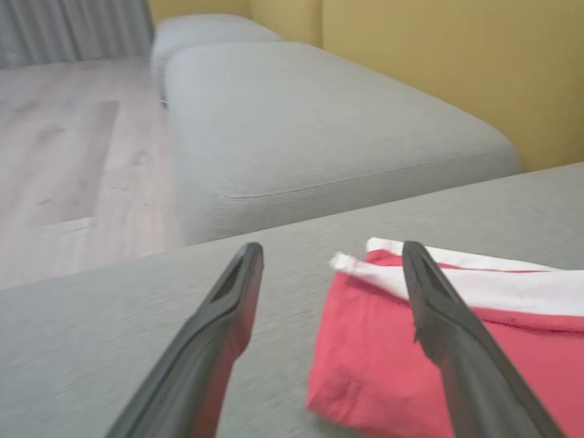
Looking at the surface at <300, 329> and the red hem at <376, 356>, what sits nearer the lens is the red hem at <376, 356>.
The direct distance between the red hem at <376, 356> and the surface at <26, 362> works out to 20.6 cm.
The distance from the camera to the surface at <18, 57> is 285.4 cm.
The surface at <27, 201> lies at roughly 113.4 cm from the camera.
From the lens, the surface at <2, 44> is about 278.4 cm away.
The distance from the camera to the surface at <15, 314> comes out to 25.5 cm.
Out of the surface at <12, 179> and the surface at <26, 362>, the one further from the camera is the surface at <12, 179>.
